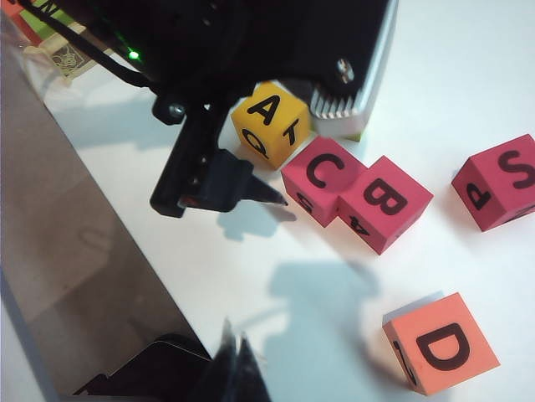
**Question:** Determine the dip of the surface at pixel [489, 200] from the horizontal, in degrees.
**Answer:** 89

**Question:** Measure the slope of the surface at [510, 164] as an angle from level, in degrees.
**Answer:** 1

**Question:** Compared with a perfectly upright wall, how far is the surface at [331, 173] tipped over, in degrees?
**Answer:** 90

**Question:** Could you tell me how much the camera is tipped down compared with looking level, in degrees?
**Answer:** 67

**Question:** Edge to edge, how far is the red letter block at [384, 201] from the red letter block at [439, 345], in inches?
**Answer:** 1.9

